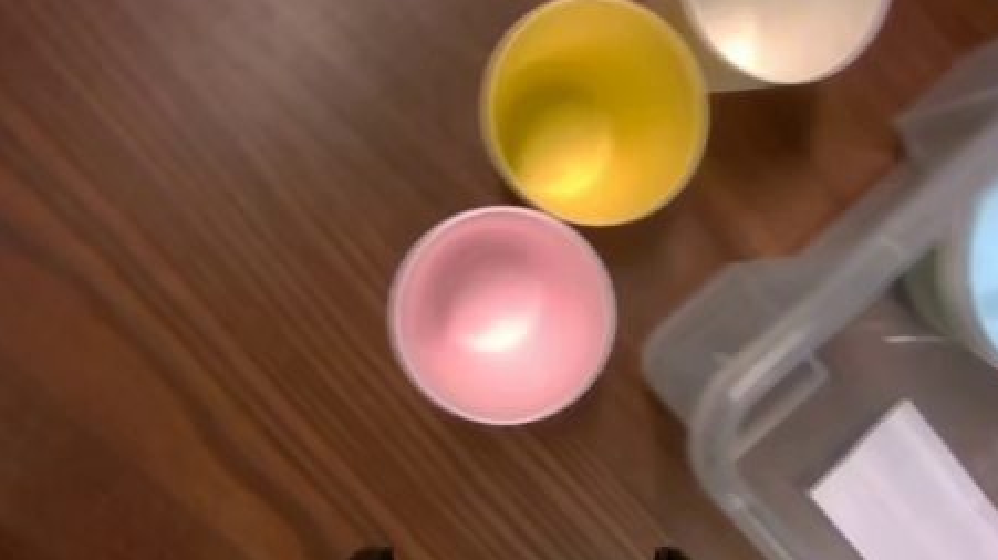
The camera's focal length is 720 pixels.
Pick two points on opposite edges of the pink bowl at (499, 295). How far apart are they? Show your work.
True span: about 7.7 cm
Edge pixels: (390, 315), (614, 315)
Span in the image = 614 - 390 = 224 px
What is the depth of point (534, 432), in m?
0.342
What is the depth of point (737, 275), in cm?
34.2
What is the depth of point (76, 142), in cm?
29.9
